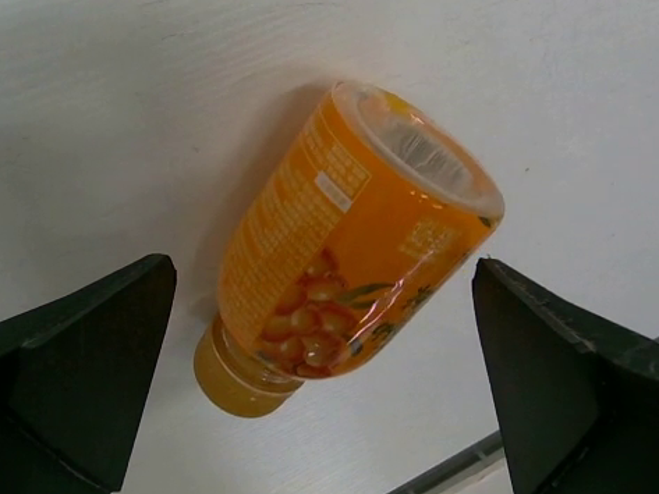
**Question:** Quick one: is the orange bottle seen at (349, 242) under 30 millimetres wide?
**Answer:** No.

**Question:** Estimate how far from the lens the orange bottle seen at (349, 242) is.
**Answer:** Approx. 141 millimetres.

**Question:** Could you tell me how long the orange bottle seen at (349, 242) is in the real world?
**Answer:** Approx. 121 millimetres.

